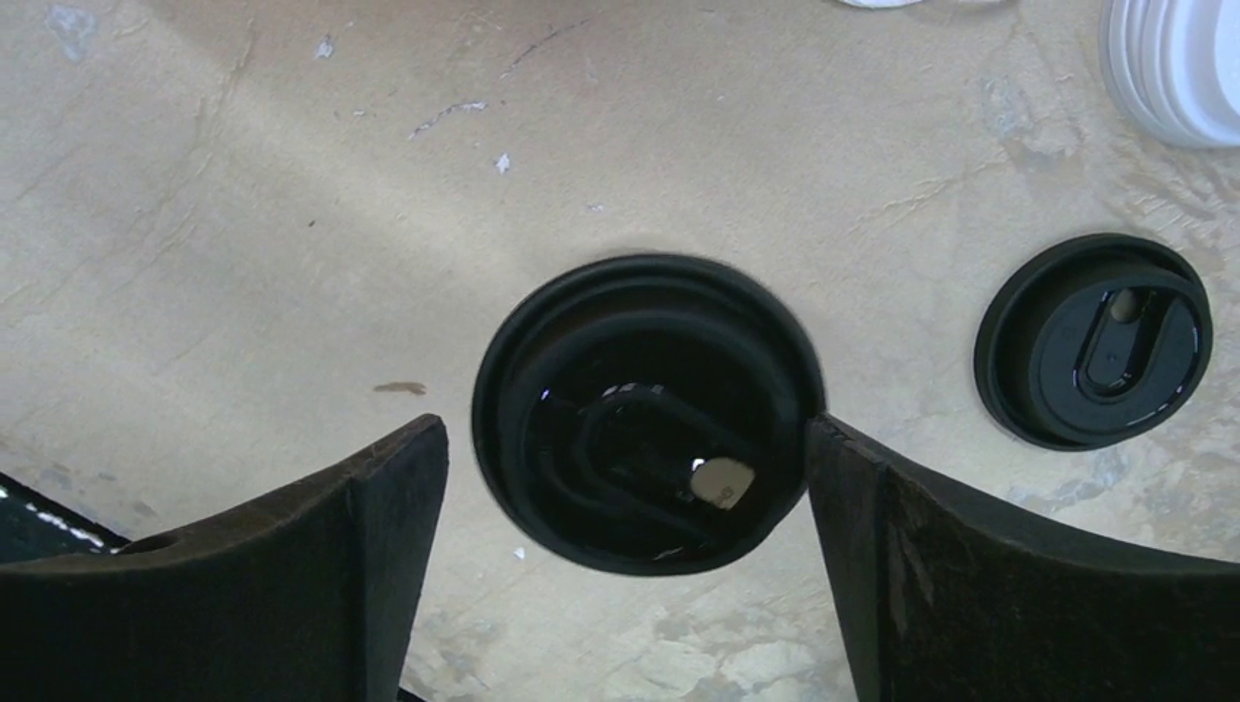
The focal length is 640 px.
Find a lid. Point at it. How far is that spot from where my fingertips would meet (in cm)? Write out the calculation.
Where the fingertips would meet: pixel (624, 426), depth: about 15.0 cm
Lid: pixel (1091, 354), depth: about 23.9 cm
Forward = object depth - fingertip depth = 23.9 - 15.0 = 8.9 cm
Right of the fingertips: about 17.7 cm
Down from the fingertips: about -1.8 cm
Total distance = sqrt(forward^2 + right^2 + down^2) = sqrt(8.9^2 + 17.7^2 + (-1.8)^2) = 19.9 cm
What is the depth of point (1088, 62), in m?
0.225
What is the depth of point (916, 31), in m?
0.220
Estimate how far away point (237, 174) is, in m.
0.231
